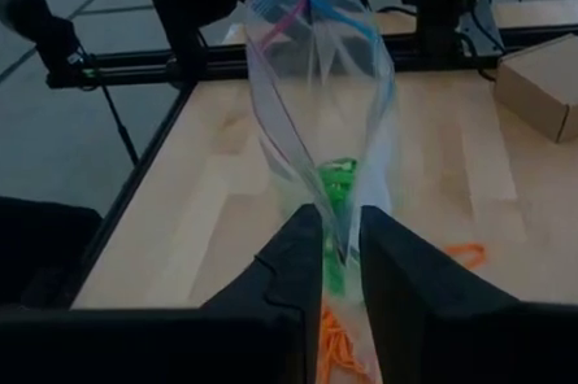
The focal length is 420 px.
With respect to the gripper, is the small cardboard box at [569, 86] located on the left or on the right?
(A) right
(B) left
(A) right

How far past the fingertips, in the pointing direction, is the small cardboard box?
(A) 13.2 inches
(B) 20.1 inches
(A) 13.2 inches

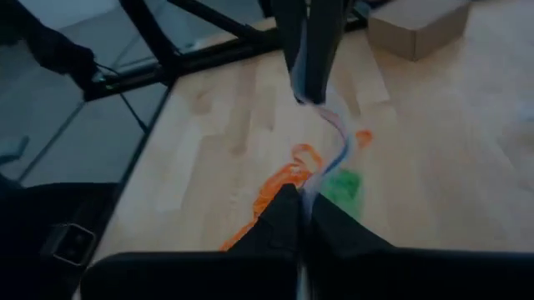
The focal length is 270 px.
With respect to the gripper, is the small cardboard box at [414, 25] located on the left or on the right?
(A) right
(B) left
(A) right

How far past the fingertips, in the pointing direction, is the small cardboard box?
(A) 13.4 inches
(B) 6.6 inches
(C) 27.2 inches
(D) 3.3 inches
(A) 13.4 inches

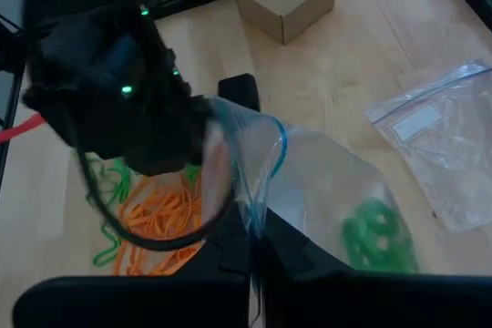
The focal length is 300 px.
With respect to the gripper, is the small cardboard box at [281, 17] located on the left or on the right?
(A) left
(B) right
(B) right

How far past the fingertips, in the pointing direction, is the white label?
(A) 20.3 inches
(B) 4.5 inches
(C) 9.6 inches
(C) 9.6 inches

